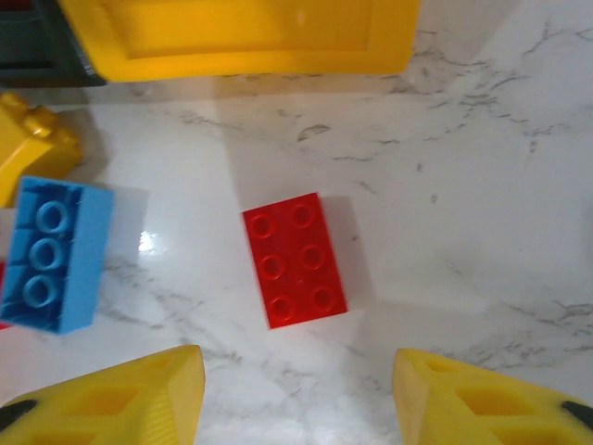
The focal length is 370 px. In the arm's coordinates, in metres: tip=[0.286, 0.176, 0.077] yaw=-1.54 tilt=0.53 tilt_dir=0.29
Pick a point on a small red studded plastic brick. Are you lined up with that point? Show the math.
Small red studded plastic brick: at (295, 260)
Spot straight below the gripper: (321, 321)
Offset right in the picture: about -0.008 m
Offset up in the picture: about 0.026 m
Picture right, in the arm's axes = (cos(yaw), sin(yaw)) = (cos(-1.54), sin(-1.54)) = (0.031, -1.000)
Picture up, in the arm's axes = (-sin(yaw), cos(yaw)) = (1.000, 0.031)
Move = offset right * picture right + offset up * picture up = -0.008 * (0.031, -1.000) + 0.026 * (1.000, 0.031) = (0.026, 0.009) m
Goal = tip + move = (0.286, 0.176) + (0.026, 0.009) = (0.312, 0.185) m
Distance to move = sqrt(0.026^2 + 0.009^2) = 0.028 m
Lined up (within 0.02 m)? 0.028 >= 0.02, so no
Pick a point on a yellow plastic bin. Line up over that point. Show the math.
Yellow plastic bin: at (241, 38)
Spot straight below the gripper: (321, 321)
Offset right in the picture: about -0.025 m
Offset up in the picture: about 0.106 m
Picture right, in the arm's axes = (cos(yaw), sin(yaw)) = (cos(-1.54), sin(-1.54)) = (0.031, -1.000)
Picture up, in the arm's axes = (-sin(yaw), cos(yaw)) = (1.000, 0.031)
Move = offset right * picture right + offset up * picture up = -0.025 * (0.031, -1.000) + 0.106 * (1.000, 0.031) = (0.105, 0.028) m
Goal = tip + move = (0.286, 0.176) + (0.105, 0.028) = (0.391, 0.204) m
Distance to move = sqrt(0.105^2 + 0.028^2) = 0.109 m
Lined up before moving (within 0.02 m)? 0.109 >= 0.02, so no
